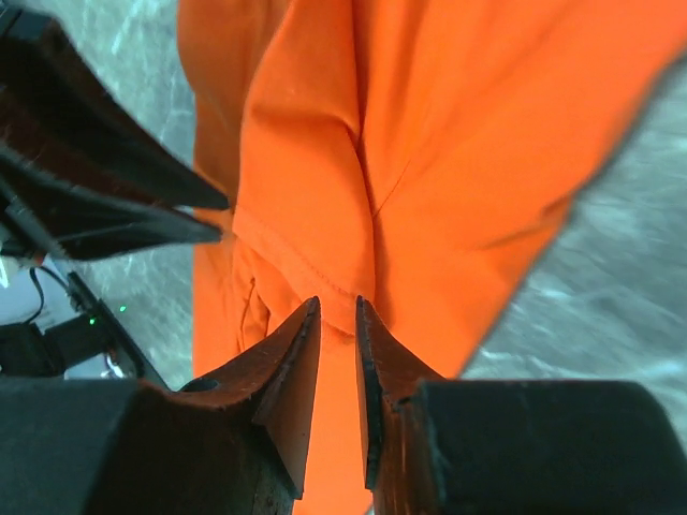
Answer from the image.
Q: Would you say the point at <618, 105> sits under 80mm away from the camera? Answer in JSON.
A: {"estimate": false}
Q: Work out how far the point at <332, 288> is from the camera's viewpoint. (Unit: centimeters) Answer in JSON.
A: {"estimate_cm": 21.2}
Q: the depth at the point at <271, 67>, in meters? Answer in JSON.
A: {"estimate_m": 0.166}
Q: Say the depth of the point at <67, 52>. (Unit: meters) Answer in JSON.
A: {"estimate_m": 0.186}
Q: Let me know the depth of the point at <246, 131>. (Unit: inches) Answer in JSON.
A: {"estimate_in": 7.3}
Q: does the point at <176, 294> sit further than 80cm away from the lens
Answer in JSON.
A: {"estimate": false}
